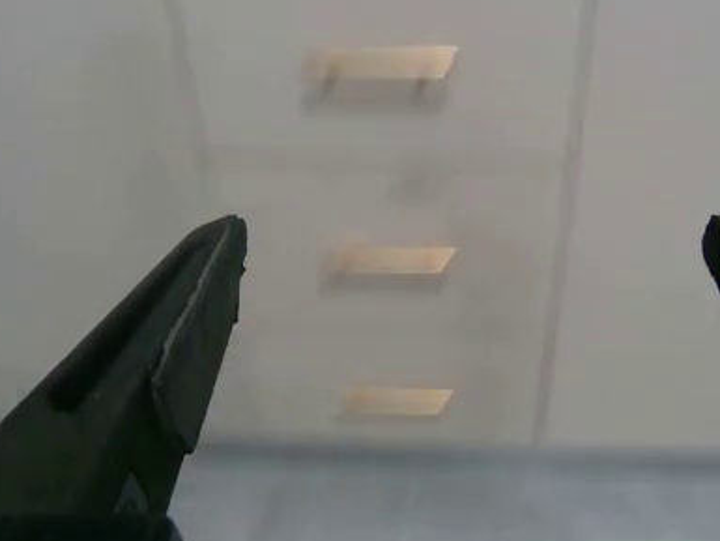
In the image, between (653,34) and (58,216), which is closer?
(653,34)

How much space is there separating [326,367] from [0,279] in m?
0.444

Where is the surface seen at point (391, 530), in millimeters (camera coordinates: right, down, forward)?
(47, 367, 877)

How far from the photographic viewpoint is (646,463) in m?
0.893

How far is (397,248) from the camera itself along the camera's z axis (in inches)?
29.27

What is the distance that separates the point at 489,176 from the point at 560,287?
0.181m

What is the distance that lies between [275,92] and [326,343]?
35.7 centimetres

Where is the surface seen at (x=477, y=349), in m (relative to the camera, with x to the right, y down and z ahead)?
(0.161, 0.107, 0.824)

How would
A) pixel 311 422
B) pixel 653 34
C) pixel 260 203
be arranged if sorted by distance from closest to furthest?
pixel 653 34 < pixel 260 203 < pixel 311 422

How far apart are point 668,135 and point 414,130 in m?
0.274

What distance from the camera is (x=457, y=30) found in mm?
578

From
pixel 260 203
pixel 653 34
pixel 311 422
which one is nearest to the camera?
pixel 653 34

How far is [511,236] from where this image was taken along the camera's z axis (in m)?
0.714

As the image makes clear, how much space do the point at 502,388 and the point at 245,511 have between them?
1.383 feet

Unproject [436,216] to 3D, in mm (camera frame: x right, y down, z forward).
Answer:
(91, -64, 710)

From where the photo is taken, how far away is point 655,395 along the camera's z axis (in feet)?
2.734

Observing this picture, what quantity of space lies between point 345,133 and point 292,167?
75mm

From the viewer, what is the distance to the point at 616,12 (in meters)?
0.543

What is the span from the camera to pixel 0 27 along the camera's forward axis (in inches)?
25.38

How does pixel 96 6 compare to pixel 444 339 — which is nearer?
pixel 96 6

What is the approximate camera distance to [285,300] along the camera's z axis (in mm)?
816

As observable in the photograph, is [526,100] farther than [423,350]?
No

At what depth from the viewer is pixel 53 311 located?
888 mm
